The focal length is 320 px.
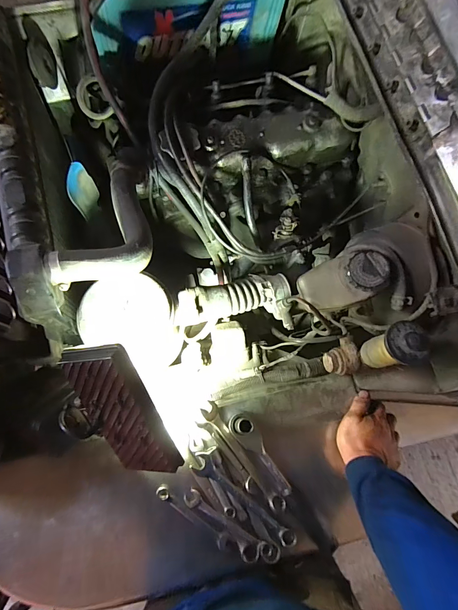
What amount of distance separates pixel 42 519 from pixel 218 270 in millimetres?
529

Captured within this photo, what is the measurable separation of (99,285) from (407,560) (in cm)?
52.4

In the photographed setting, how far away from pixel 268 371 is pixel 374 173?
500 millimetres

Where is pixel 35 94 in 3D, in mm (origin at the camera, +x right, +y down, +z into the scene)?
(-438, -464, 706)

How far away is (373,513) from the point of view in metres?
0.397

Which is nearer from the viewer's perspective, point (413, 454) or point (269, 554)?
point (269, 554)

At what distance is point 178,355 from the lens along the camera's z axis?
613mm

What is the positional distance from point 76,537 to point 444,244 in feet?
2.338

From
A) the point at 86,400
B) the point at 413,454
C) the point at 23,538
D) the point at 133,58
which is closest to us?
the point at 86,400

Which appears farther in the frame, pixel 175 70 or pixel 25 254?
pixel 175 70

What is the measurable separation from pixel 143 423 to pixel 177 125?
524 millimetres

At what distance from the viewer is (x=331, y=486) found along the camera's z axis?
1.771ft

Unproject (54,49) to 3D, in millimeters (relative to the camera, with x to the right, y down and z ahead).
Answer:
(-427, -606, 770)

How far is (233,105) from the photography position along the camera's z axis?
2.215 ft

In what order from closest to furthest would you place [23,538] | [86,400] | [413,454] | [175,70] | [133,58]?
[86,400] → [23,538] → [175,70] → [133,58] → [413,454]

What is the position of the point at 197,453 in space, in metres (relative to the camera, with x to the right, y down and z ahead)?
(-0.054, 0.239, 0.483)

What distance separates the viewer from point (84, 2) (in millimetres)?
569

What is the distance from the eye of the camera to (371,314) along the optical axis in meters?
0.573

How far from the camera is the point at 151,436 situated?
0.404 m

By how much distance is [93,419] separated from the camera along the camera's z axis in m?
0.412

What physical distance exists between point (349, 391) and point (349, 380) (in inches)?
0.75

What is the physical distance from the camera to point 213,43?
683 millimetres
